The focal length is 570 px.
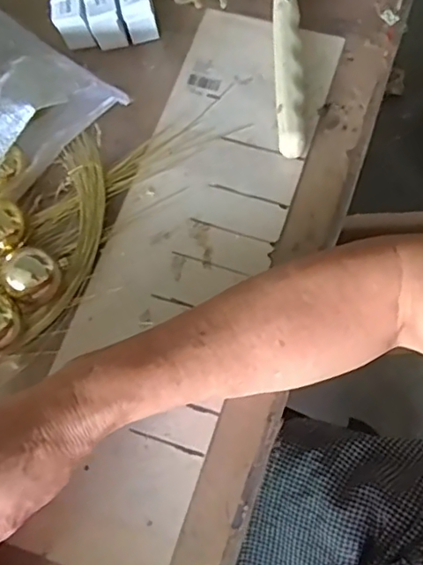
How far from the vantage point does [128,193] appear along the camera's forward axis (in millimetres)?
414

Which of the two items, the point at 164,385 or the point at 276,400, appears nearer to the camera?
the point at 164,385

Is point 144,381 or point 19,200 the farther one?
point 19,200

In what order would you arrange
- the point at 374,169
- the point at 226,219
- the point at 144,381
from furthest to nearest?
the point at 374,169, the point at 226,219, the point at 144,381

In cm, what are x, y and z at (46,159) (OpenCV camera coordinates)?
(-11.3, -8.5, 41.1)

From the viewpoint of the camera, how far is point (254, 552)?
1.782 ft

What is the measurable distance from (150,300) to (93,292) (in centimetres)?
3.9

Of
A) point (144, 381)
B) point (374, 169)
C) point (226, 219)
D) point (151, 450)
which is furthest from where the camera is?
point (374, 169)

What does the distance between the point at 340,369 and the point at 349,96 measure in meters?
0.21

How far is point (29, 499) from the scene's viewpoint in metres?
0.29

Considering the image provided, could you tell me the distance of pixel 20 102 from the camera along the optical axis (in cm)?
36.2

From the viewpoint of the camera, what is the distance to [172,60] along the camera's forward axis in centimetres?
46.3

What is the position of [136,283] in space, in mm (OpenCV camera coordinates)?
(-50, 1, 394)

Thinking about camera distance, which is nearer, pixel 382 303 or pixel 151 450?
pixel 382 303

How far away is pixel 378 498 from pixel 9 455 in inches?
12.64

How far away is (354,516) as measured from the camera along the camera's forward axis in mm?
483

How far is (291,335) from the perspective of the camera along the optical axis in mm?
318

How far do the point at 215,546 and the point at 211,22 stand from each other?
38.2cm

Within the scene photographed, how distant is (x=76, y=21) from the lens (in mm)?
439

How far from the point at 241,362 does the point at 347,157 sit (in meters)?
0.18

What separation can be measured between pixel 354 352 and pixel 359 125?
178 millimetres

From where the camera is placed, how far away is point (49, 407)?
30.0cm

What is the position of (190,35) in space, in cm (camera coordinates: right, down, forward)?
(-1.5, -19.7, 46.5)
